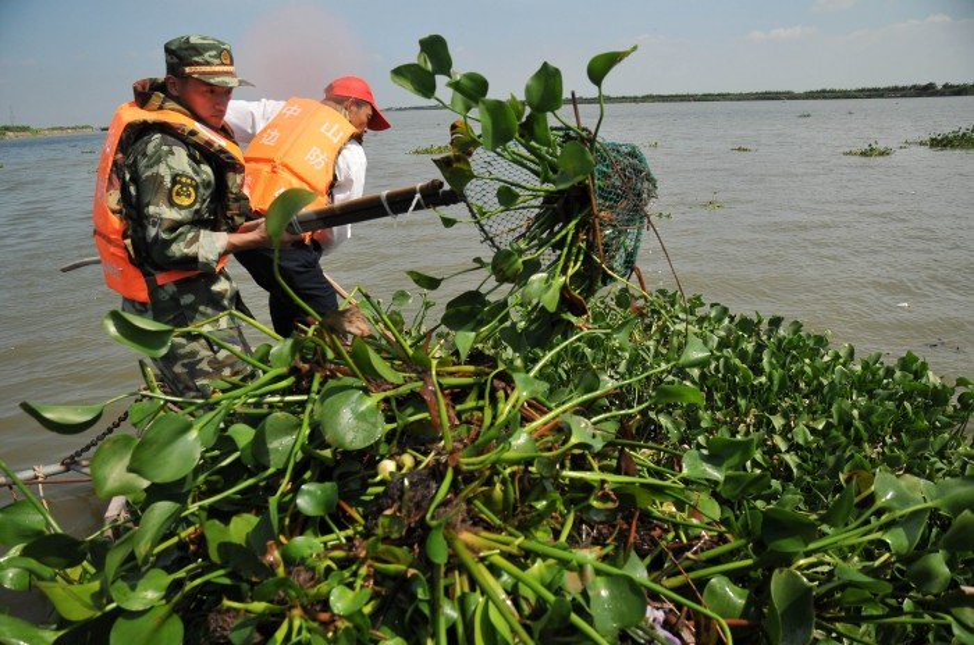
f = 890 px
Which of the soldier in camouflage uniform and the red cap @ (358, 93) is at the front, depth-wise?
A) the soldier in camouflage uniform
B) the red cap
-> A)
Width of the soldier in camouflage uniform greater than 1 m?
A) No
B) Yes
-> A)
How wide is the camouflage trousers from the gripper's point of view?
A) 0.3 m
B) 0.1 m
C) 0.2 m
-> A)
